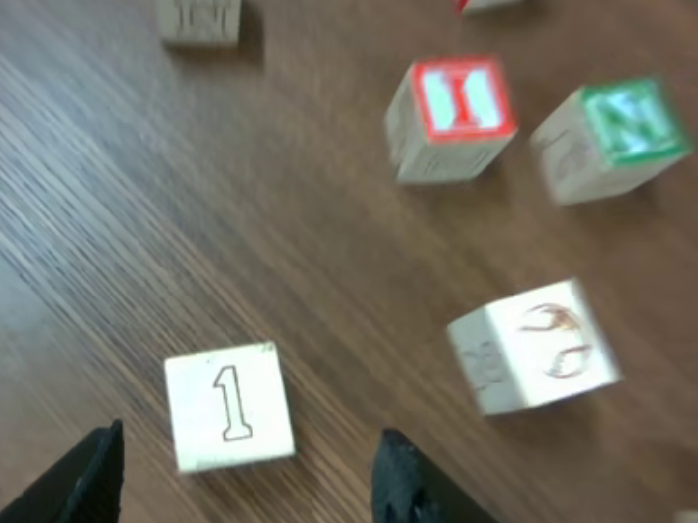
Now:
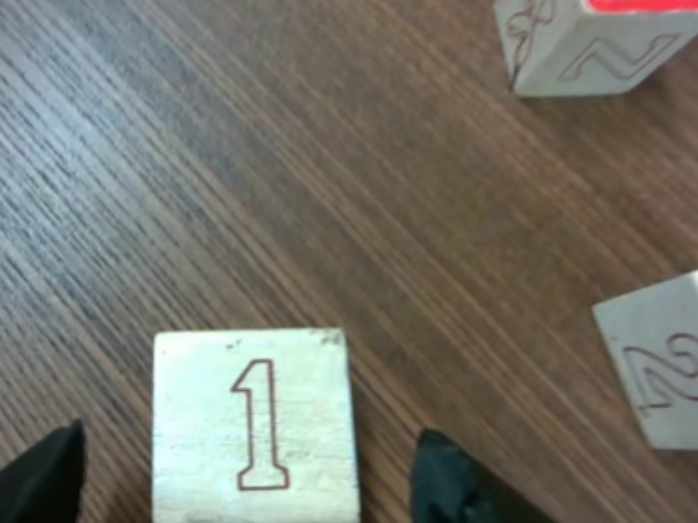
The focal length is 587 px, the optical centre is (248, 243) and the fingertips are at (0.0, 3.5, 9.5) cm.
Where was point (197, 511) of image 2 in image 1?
[202, 456]
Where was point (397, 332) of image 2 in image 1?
[319, 348]
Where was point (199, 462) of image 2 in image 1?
[200, 428]
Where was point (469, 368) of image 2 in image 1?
[368, 371]
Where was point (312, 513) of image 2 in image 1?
[269, 449]
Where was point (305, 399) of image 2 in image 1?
[257, 386]
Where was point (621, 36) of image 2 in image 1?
[453, 152]
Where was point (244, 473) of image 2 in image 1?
[226, 431]
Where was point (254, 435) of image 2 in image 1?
[229, 410]
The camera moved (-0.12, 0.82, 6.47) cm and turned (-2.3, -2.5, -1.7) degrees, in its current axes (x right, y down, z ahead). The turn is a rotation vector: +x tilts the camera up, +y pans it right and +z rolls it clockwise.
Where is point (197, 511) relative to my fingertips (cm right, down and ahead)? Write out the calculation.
In image 1: (202, 456)
Lens distortion: small
With the camera's turn undone = (202, 456) rotated by (2.3, 2.5, 1.7) degrees = (222, 428)
Disparity in y = 428 − 511 = -83 px
Pixels from centre = 428 − 243 = 185 px
Depth = (focal length × move down − pixels from centre × move ahead) / disparity = (587 × 0.82 − 185 × 6.47) / (-83) = (481.34 − 1196.95) / (-83) = -715.61 / (-83) = 8.6 cm
Right of the camera = (x − centre x) × depth / focal length = (197 − 248) × 8.6 / 587 = -0.7 cm
Down from the camera = (y − centre y) × depth / focal length = (511 − 243) × 8.6 / 587 = 3.9 cm
Offset = (right, down, depth) − fingertips = (-0.7, 3.9, 8.6) − (0.0, 3.5, 9.5) = (-0.7, 0.4, -0.9) cm
Between the fingers? yes
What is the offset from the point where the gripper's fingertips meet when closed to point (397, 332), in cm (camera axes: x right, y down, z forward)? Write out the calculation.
In image 1: (319, 348)
Lens distortion: small
With the camera's turn undone = (319, 348) rotated by (2.3, 2.5, 1.7) degrees = (342, 327)
Disparity in x = 342 − 397 = -55 px
Pixels from centre = 342 − 248 = 94 px
Depth = (focal length × move right − pixels from centre × move ahead) / disparity = (587 × (-0.12) − 94 × 6.47) / (-55) = (-70.44 − 608.18) / (-55) = -678.62 / (-55) = 12.3 cm
Right of the camera = (x − centre x) × depth / focal length = (397 − 248) × 12.3 / 587 = 3.1 cm
Down from the camera = (y − centre y) × depth / focal length = (332 − 243) × 12.3 / 587 = 1.9 cm
Offset = (right, down, depth) − fingertips = (3.1, 1.9, 12.3) − (0.0, 3.5, 9.5) = (3.1, -1.6, 2.8) cm
Between the fingers? no
